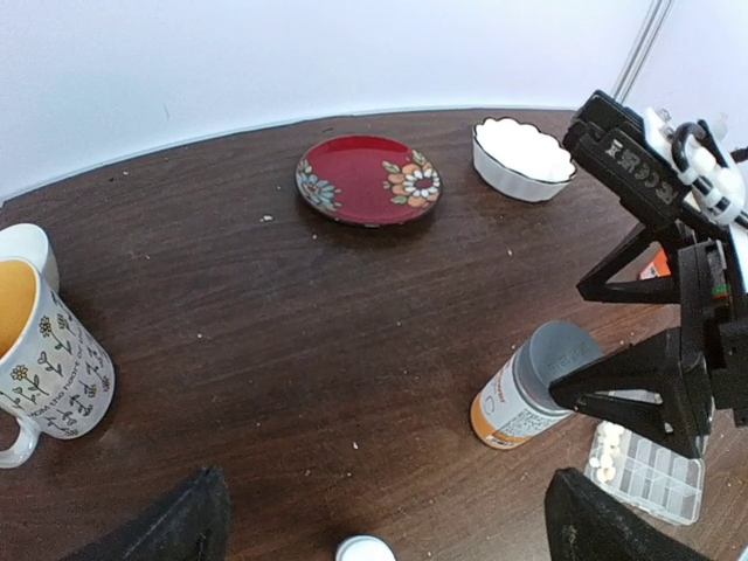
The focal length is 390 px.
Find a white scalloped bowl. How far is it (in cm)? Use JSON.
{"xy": [524, 157], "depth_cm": 49.2}
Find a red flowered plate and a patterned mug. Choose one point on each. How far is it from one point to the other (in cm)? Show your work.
Red flowered plate: at (369, 179), depth ~ 42.3 cm
Patterned mug: at (47, 351), depth ~ 17.1 cm
Difference in the image plane ~ 24.2 cm
Depth difference = 42.3 - 17.1 = 25.2 cm
Total distance = sqrt(difference in the image plane**2 + depth difference**2) = sqrt(24.2**2 + 25.2**2) = 34.9 cm
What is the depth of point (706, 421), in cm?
11.1
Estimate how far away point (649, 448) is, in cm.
27.5
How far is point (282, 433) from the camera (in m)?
0.263
